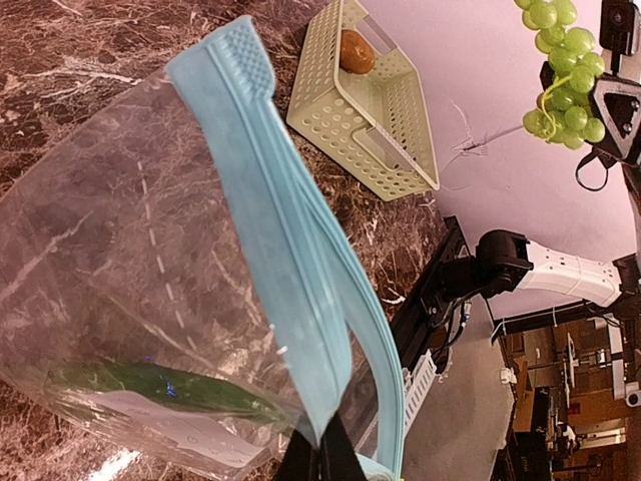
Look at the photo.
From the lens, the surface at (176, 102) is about 10.5 inches away.
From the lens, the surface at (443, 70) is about 23.2 inches away.
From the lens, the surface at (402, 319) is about 16.9 inches away.
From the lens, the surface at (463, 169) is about 25.9 inches away.
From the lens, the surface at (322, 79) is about 13.1 inches away.
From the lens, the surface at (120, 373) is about 7.0 inches away.
